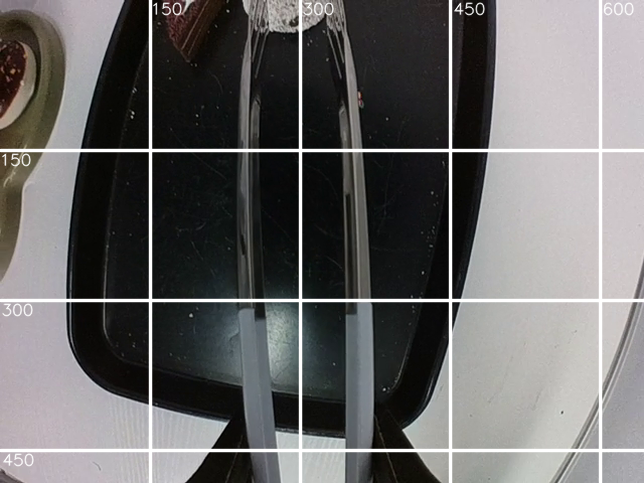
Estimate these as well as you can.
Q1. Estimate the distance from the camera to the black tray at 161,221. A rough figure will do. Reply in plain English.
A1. The distance between the lens and the black tray at 161,221 is 0.20 metres.

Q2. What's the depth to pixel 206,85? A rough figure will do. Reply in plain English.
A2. From the viewpoint of this photo, pixel 206,85 is 0.19 metres away.

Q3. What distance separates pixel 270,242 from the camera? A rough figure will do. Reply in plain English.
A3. Looking through the camera, pixel 270,242 is about 0.21 metres away.

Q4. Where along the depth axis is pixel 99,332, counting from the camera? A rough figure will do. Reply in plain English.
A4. The distance from the camera to pixel 99,332 comes out to 0.20 metres.

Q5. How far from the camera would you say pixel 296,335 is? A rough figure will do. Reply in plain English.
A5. From where the picture was taken, pixel 296,335 is about 0.21 metres away.

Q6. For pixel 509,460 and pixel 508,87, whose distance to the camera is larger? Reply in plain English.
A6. Between pixel 509,460 and pixel 508,87, the more distant from the lens is pixel 509,460.

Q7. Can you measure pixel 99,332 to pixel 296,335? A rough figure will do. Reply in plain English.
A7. The direct distance between pixel 99,332 and pixel 296,335 works out to 0.14 metres.

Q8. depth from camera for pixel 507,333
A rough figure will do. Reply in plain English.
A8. In camera coordinates, pixel 507,333 has a depth of 0.22 metres.

